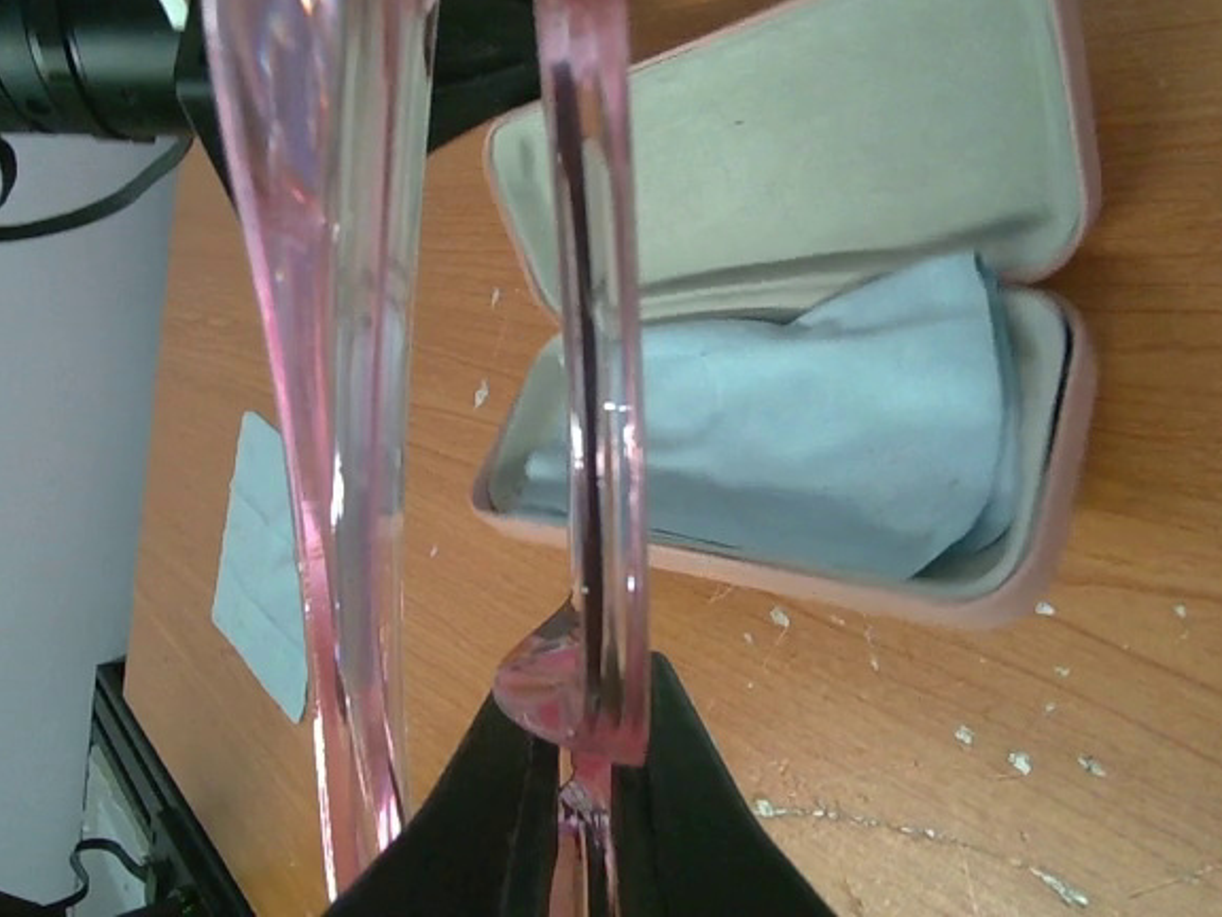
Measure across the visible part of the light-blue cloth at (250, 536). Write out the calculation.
True span ≈ 15.0 cm
Edge pixels: (241, 430), (263, 686)
Apparent span = √((263 - 241)² + (686 - 430)²) = 257 px
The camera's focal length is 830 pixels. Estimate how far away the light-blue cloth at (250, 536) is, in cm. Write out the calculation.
Distance from the camera = focal length × true span / apparent span = 830 × 15.0 / 257 = 48.4 cm
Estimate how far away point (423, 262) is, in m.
0.361
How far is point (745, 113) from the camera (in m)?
0.215
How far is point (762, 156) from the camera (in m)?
0.216
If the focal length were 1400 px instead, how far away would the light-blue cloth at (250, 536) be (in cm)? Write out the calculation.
Distance from the camera = focal length × true span / apparent span = 1400 × 15.0 / 257 = 81.7 cm
